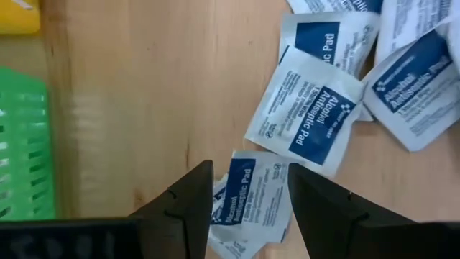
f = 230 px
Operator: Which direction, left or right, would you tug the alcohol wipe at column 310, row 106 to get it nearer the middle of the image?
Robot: left
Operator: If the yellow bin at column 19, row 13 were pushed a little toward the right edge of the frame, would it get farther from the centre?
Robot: no
